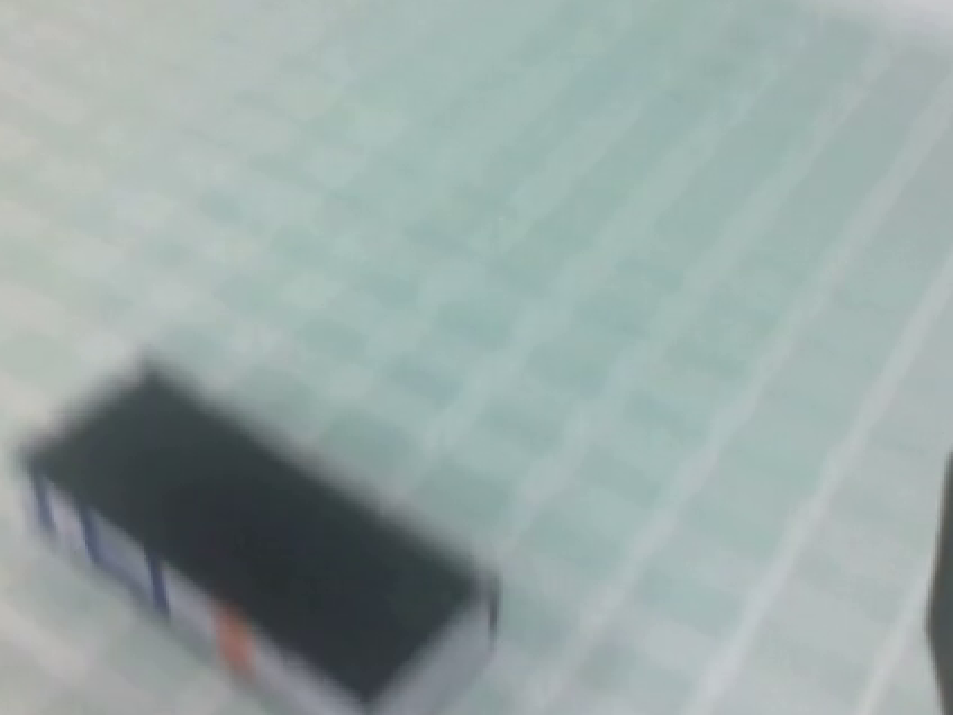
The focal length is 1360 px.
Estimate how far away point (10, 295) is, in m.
0.646
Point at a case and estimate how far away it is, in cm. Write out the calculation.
Position in the image: (248, 567)
Opposite edges: (79, 411), (451, 698)
Span in the image = √((451 - 79)² + (698 - 411)²) = 470 px
Physical span ≈ 18.5 cm
Depth = focal length × physical span / span in the image = 1360 × 18.5 / 470 = 53.5 cm
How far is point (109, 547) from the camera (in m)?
0.505
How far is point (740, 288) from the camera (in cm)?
68.1
